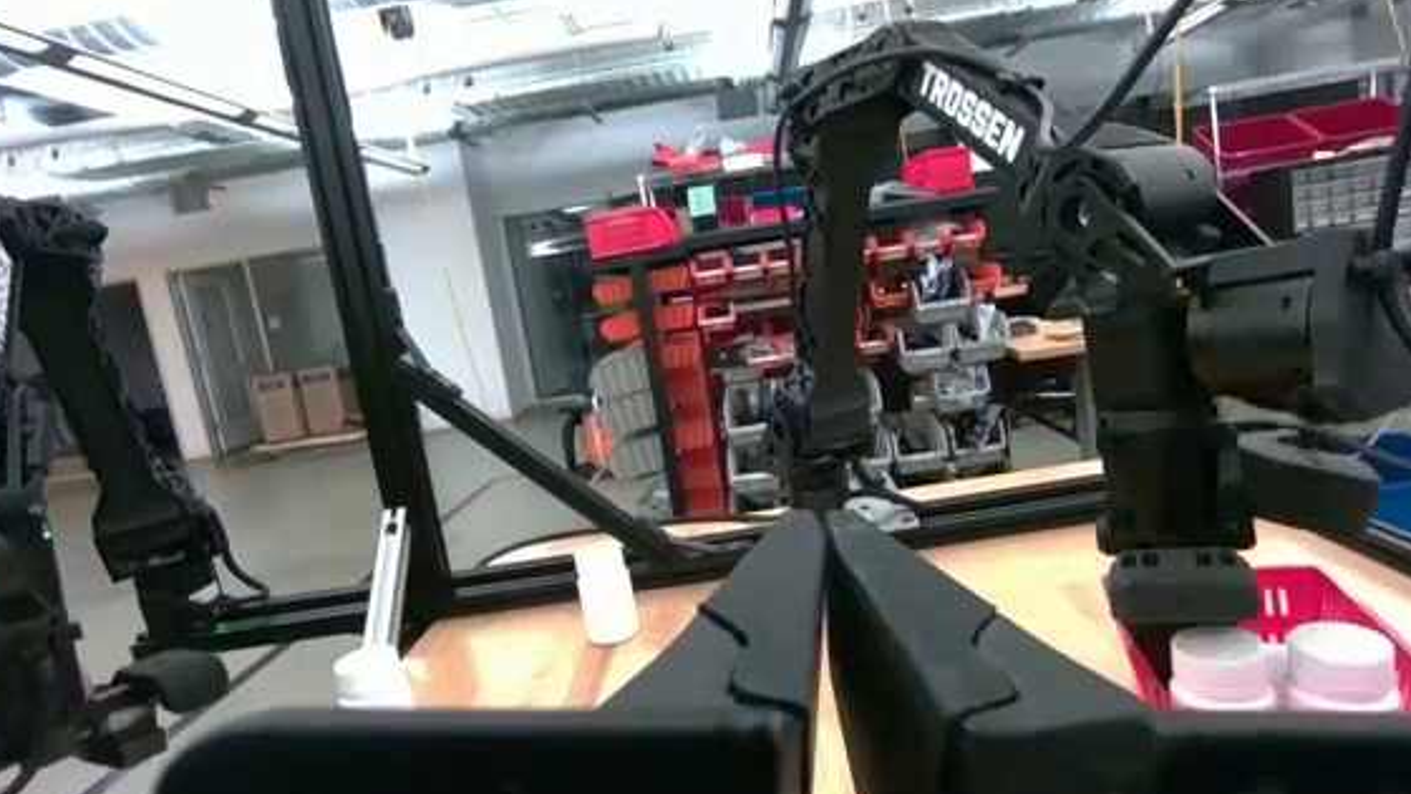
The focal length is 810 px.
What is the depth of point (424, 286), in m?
4.928
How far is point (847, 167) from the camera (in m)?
0.583
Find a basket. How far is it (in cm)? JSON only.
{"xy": [1301, 598], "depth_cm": 42.1}
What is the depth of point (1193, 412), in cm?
37.4
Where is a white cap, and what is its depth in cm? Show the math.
Location: (608, 598)
Endpoints: (596, 544), (616, 643)
Apparent size = √((616 − 596)² + (643 − 544)²) = 101 px
Physical size ≈ 7.8 cm
Depth = focal length × physical size / apparent size = 810 × 7.8 / 101 = 62.6 cm
